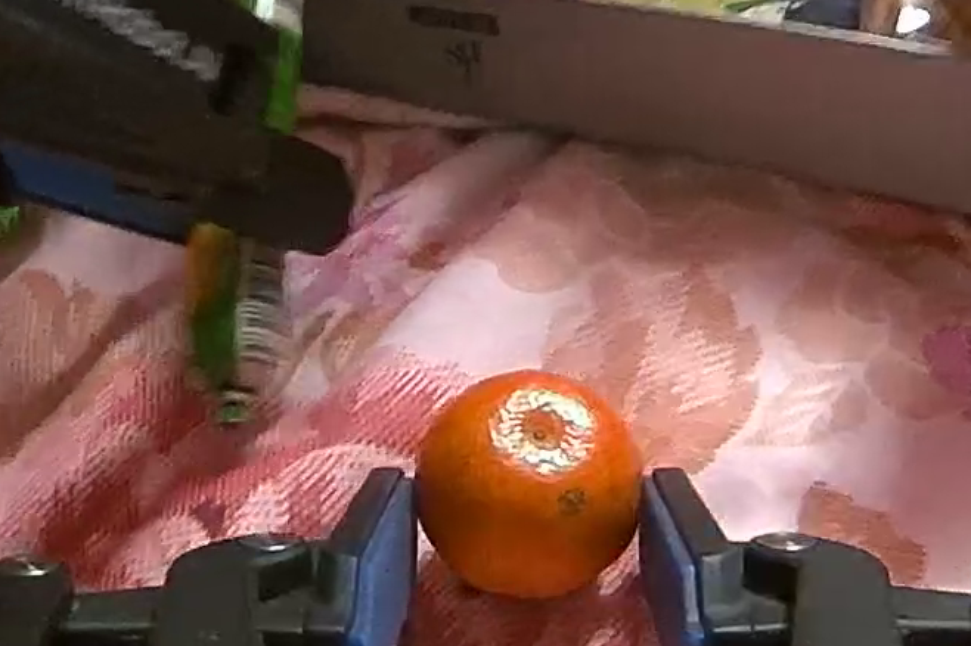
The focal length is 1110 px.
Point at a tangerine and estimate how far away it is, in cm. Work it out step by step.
Position in the image: (531, 500)
Endpoints: (529, 370), (529, 601)
Size in pixels = 601 - 370 = 231 px
Actual size ≈ 2.9 cm
Distance = focal length · actual size / size in pixels = 1110 · 2.9 / 231 = 13.9 cm
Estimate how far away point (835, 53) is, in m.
0.198
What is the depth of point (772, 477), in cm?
17.4
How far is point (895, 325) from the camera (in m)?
0.196
